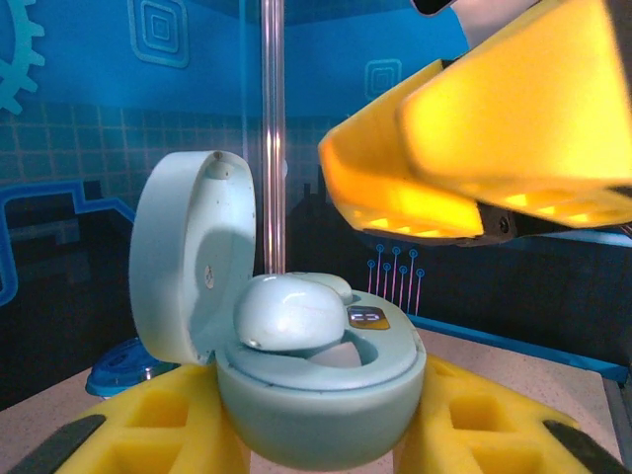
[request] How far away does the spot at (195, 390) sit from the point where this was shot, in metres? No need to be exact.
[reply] 0.08 m
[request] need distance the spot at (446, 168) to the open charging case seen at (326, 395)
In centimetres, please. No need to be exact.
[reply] 4 cm
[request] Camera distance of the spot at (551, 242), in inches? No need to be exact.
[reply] 26 in
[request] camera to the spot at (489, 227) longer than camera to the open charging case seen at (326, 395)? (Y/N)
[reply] Y
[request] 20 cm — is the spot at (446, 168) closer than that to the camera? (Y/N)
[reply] Y
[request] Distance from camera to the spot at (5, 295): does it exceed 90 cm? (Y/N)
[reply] N
